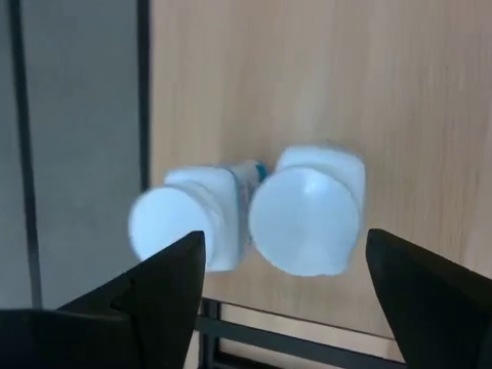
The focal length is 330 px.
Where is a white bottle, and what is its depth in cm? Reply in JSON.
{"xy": [201, 200], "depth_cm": 12.7}
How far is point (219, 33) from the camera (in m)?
0.201
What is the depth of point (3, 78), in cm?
119.8
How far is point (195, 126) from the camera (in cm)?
21.5
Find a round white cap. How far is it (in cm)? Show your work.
Pixel: (305, 215)
Edges: (252, 200), (355, 244)
Size in pixels = sqrt((355 - 252)^2 + (244 - 200)^2) = 112 px
True size ≈ 3.9 cm
Depth = focal length * true size / size in pixels = 330 * 3.9 / 112 = 11.5 cm
